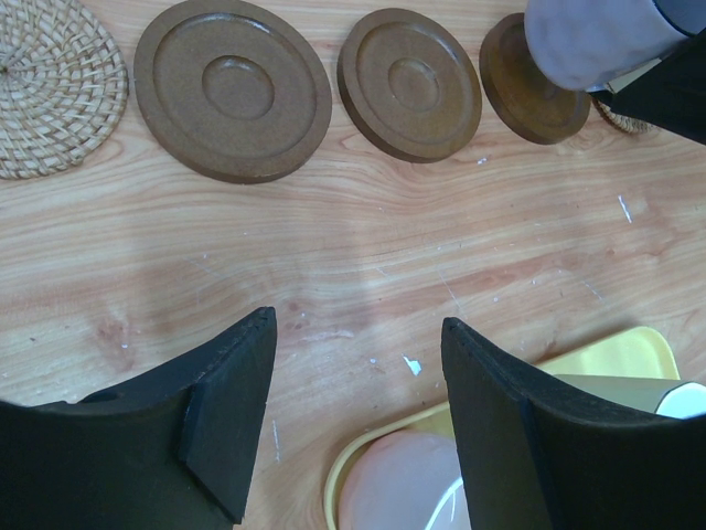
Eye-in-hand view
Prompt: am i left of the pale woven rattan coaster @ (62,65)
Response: No.

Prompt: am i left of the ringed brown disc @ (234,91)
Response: No.

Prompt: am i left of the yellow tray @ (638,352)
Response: Yes.

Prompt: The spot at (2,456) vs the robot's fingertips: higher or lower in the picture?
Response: Lower.

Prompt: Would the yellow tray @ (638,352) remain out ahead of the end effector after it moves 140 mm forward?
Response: No.

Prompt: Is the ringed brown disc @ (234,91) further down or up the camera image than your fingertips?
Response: Up.

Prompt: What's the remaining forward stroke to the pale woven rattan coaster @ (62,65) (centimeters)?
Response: About 13.1 cm.

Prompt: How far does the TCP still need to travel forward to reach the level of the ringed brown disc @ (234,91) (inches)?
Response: About 6.0 in.

